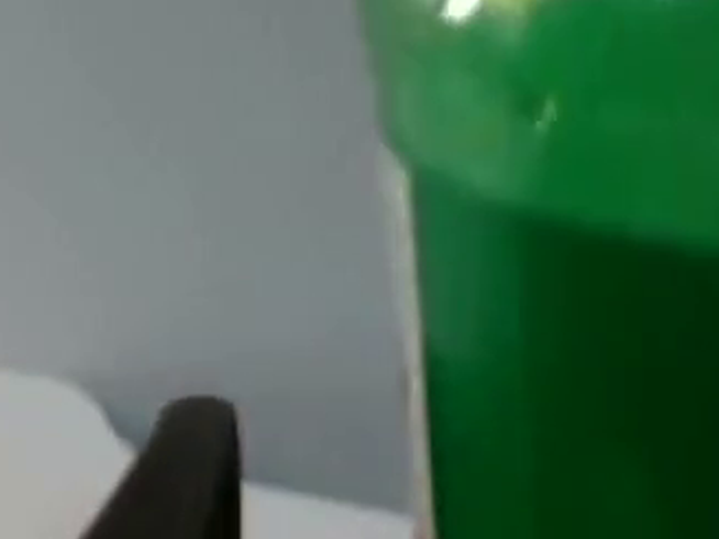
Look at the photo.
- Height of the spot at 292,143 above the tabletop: 8 centimetres
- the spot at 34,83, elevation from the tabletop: 9 centimetres
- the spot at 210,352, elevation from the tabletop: 2 centimetres
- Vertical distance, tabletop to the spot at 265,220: 6 centimetres
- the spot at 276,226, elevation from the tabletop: 6 centimetres
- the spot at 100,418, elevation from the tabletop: 0 centimetres
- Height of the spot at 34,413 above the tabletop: 0 centimetres
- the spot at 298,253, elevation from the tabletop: 5 centimetres
